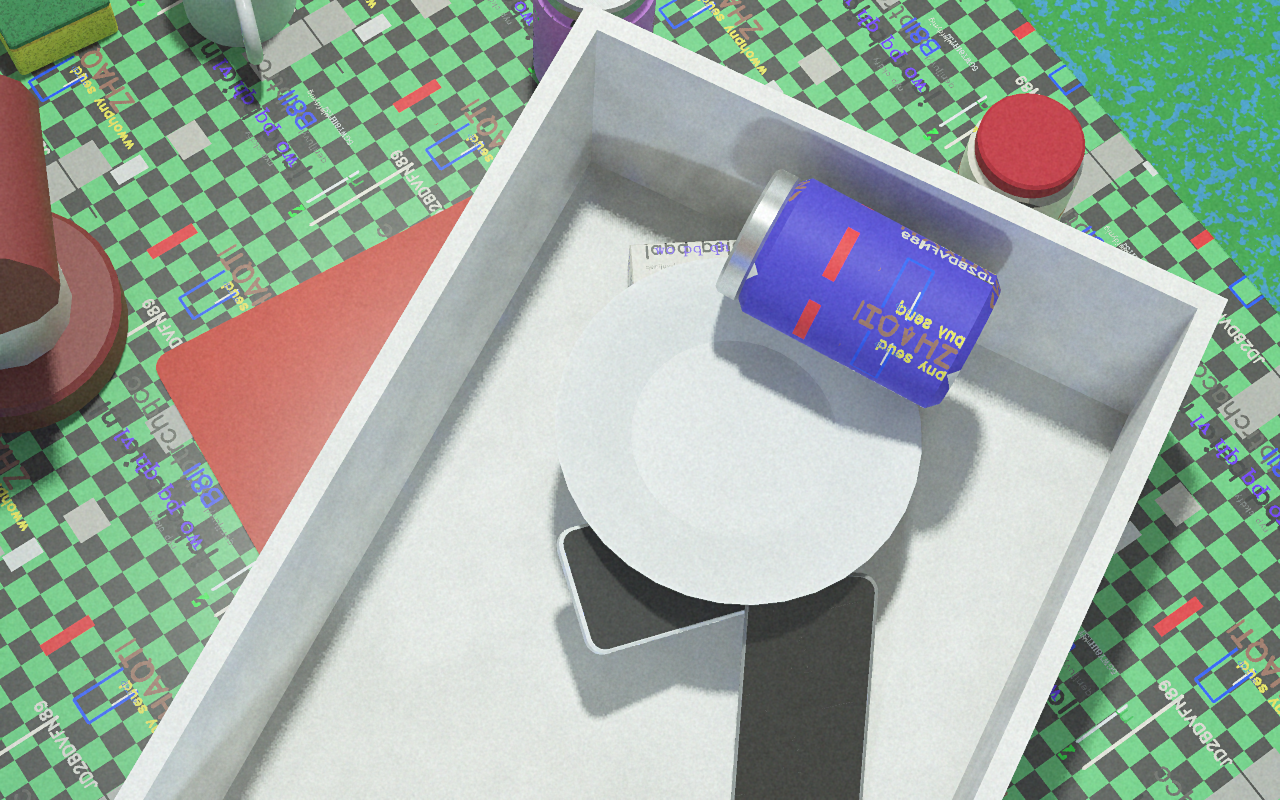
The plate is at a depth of 1.40 m.
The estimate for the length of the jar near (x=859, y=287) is 0.14 m.
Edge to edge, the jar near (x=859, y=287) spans 0.08 m.
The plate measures 0.21 m across.
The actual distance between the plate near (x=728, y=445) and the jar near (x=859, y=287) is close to 0.13 m.
